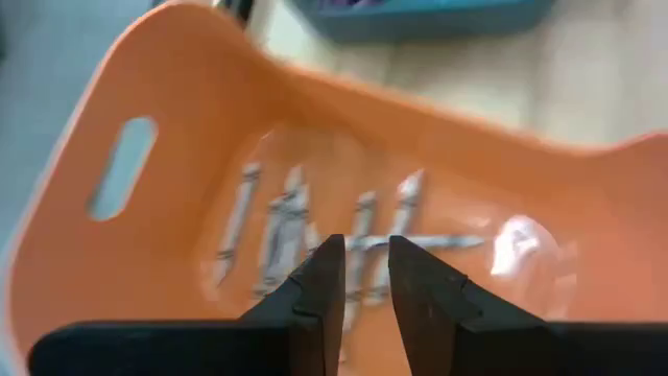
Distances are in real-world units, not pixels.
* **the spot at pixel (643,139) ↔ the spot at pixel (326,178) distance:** 0.17 meters.
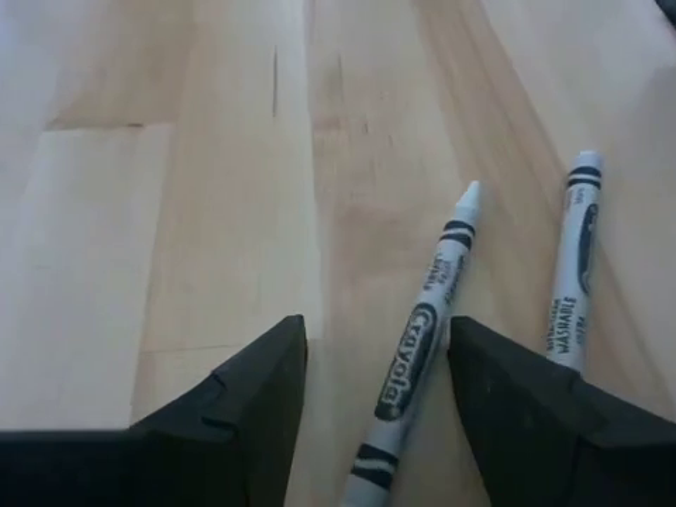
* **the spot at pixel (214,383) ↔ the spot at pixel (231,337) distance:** 0.04 meters.
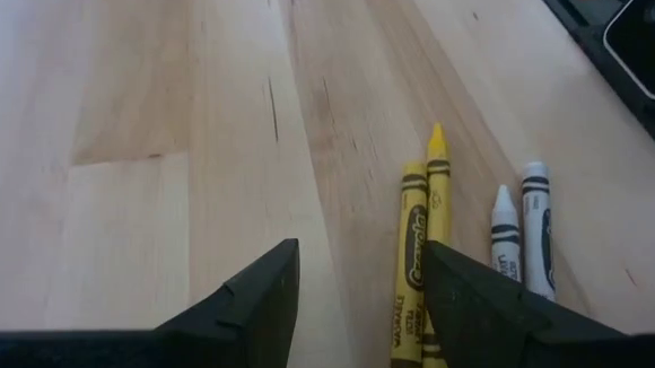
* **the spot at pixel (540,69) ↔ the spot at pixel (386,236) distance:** 0.11 meters.
